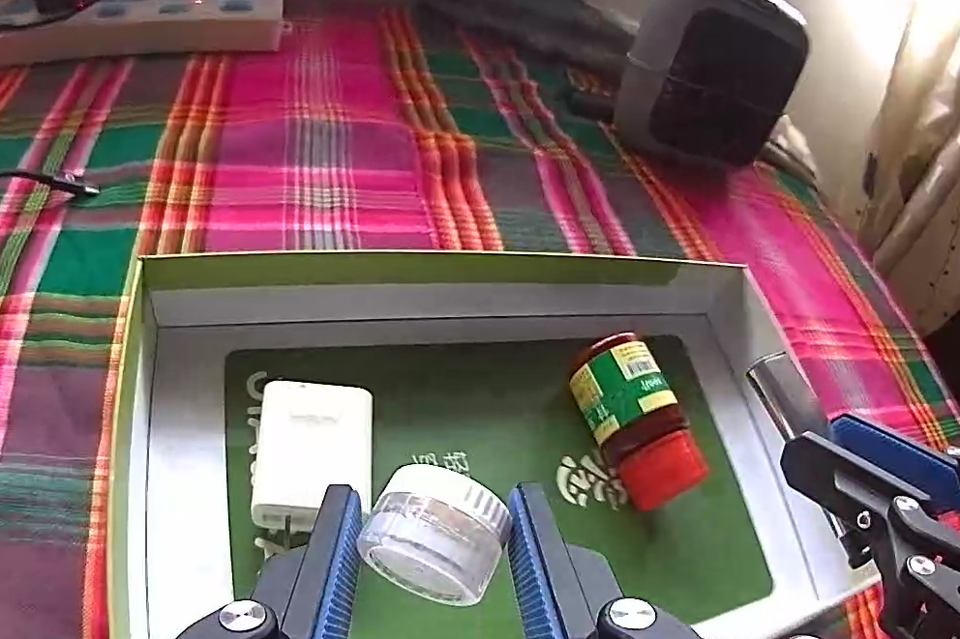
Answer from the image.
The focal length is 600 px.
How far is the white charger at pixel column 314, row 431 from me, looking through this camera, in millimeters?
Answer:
Looks like 164 mm.
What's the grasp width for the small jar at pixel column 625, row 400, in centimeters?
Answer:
3.1 cm
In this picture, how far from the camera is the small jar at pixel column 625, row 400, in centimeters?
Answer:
18.7 cm.
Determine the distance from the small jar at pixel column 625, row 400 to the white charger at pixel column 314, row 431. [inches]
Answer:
roughly 3.9 in
